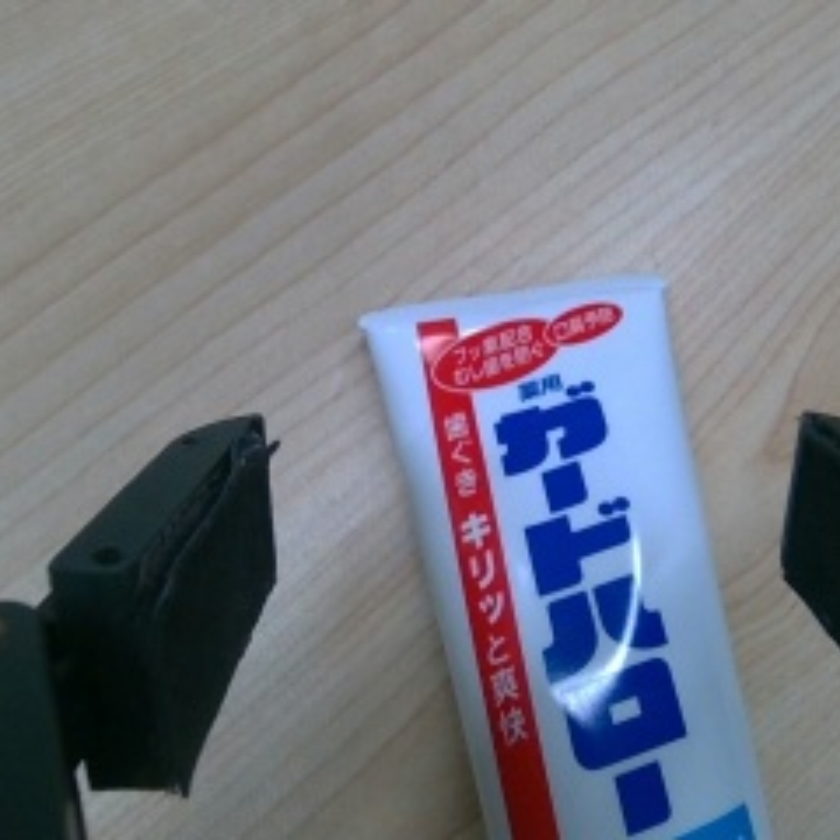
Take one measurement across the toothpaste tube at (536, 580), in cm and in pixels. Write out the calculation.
Real size ≈ 4.6 cm
Edge pixels: (436, 600), (704, 548)
Size in the image = √((704 - 436)² + (600 - 548)²) = 273 px
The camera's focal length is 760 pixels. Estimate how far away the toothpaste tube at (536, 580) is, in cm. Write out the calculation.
Distance = focal length × real size / size in the image = 760 × 4.6 / 273 = 12.8 cm
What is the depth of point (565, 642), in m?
0.119
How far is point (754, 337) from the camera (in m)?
0.157
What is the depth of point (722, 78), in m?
0.172
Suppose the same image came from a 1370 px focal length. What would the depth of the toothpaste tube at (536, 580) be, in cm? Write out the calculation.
Distance = focal length × real size / size in the image = 1370 × 4.6 / 273 = 23.1 cm
